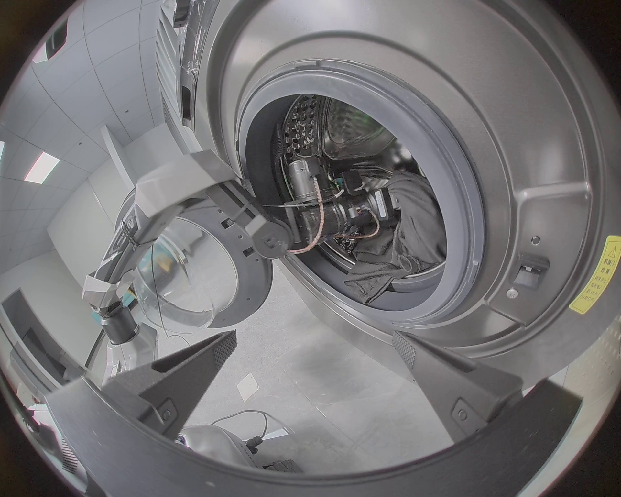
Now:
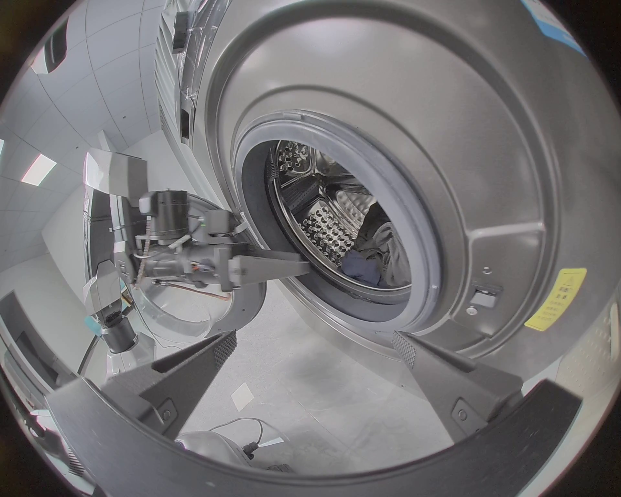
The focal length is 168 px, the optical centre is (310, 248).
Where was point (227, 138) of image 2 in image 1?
[230, 109]
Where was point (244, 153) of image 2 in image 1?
[248, 120]
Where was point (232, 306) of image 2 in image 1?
[236, 295]
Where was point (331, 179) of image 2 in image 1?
[340, 162]
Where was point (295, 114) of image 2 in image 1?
[309, 61]
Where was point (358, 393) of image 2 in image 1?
[367, 387]
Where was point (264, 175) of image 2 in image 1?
[270, 152]
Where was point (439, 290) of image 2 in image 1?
[479, 267]
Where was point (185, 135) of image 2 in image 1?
[187, 115]
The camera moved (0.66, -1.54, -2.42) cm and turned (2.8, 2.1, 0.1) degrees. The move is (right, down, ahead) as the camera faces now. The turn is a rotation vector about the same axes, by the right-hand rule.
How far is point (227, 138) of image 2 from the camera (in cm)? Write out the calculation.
Match in image 1: (230, 109)
Lens distortion: too large to triangulate
Estimated depth ≈ 18.8 cm
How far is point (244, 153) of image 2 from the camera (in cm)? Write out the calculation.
Match in image 1: (248, 120)
Lens distortion: too large to triangulate
Estimated depth ≈ 17.6 cm
